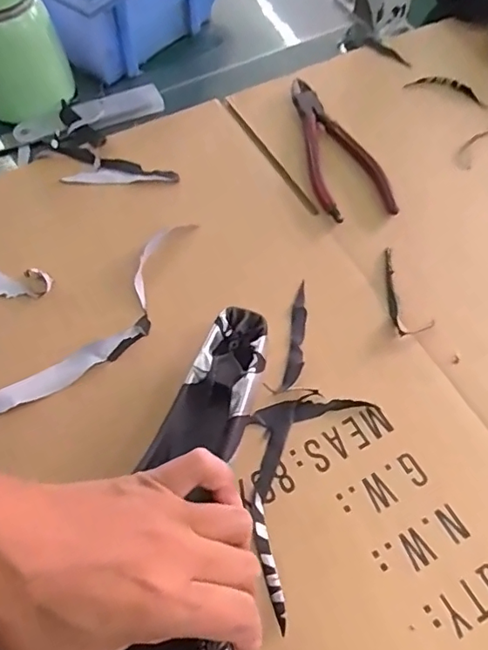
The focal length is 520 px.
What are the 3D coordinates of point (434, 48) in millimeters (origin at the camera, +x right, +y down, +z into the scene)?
(181, -263, 496)

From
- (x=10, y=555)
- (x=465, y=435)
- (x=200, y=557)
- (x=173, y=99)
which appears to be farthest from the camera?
(x=173, y=99)

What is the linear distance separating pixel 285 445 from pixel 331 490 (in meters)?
0.036

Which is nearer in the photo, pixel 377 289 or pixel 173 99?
pixel 377 289

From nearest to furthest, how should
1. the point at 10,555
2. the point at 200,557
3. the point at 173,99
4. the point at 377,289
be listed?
the point at 10,555 → the point at 200,557 → the point at 377,289 → the point at 173,99

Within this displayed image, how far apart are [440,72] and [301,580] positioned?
1.468ft

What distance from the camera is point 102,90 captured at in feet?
1.552

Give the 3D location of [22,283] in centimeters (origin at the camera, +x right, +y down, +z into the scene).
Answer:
(-15.2, -2.8, 35.8)

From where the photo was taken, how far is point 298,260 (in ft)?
1.220

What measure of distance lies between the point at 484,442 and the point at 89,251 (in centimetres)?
28.9

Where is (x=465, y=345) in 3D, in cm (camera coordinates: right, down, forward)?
(14.5, 1.3, 34.1)

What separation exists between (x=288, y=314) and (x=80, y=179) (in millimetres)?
195

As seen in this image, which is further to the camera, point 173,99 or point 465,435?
point 173,99

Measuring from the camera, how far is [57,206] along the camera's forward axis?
39.1 cm

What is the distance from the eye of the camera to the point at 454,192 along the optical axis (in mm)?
407

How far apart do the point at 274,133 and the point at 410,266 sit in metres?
0.158

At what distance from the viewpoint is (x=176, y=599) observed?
20.5 cm

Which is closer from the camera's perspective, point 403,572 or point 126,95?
point 403,572

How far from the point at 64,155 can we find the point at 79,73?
119 millimetres

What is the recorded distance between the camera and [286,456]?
304mm

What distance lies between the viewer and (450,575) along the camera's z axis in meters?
0.276

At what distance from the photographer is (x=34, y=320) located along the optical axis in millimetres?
351

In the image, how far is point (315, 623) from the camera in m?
0.262
